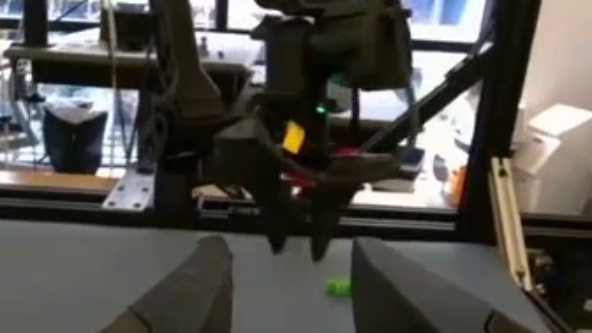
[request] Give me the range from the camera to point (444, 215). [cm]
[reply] Maybe 74.2 cm.
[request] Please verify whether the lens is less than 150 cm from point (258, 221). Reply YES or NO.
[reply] YES
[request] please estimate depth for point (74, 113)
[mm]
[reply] Its depth is about 2928 mm.
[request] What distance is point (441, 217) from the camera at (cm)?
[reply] 73.8 cm or so.
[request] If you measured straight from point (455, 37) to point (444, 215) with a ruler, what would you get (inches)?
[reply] Straight line: 115.9 in.
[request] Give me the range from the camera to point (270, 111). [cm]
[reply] Estimated at 48.9 cm.
